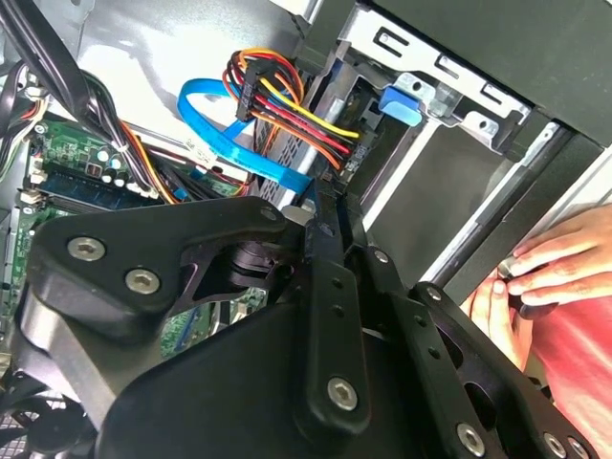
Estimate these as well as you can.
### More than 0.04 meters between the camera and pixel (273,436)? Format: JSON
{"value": true}

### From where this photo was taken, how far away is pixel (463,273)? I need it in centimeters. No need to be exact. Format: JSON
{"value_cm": 18}

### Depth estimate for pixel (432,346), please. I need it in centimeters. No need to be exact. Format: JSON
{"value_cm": 9}

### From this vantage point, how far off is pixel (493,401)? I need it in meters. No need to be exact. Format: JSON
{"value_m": 0.10}

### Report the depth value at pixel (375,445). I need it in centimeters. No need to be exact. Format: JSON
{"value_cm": 7}

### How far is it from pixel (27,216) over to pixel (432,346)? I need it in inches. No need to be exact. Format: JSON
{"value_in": 13}

